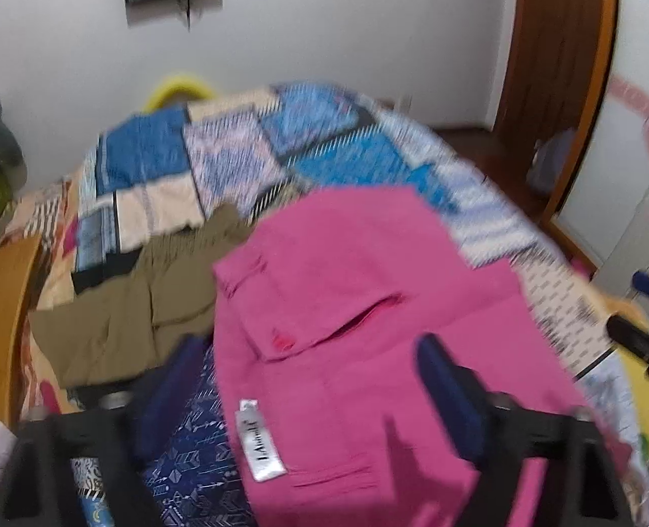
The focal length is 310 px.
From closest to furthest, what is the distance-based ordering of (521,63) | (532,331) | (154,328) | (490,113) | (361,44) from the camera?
(532,331)
(154,328)
(361,44)
(521,63)
(490,113)

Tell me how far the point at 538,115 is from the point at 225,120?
2.037 m

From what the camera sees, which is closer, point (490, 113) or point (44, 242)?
point (44, 242)

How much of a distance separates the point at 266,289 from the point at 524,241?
1.287ft

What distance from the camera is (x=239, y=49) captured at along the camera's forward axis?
1111 mm

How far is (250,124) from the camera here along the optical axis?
61.8 centimetres

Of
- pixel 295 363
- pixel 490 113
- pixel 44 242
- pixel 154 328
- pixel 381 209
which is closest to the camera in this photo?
pixel 295 363

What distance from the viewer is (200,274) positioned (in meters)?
0.358

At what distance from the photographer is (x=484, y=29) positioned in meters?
1.448

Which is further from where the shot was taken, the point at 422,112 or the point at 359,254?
the point at 422,112

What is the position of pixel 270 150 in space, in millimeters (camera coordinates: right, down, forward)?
(-112, -234, 607)

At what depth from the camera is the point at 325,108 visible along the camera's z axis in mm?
621

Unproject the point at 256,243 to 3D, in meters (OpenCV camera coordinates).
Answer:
(-0.072, -0.022, 0.323)

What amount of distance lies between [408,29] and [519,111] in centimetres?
101.1

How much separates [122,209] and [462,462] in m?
0.598

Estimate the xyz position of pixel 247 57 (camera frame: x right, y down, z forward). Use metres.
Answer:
(-0.343, -0.940, 1.158)

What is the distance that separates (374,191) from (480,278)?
19.4cm

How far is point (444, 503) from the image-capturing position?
0.131 m

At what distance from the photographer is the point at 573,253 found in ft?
3.665

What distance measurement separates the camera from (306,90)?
0.647 meters

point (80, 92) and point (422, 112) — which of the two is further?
point (422, 112)

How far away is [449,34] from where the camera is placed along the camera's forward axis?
1416 millimetres

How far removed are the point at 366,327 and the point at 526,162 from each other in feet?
7.272
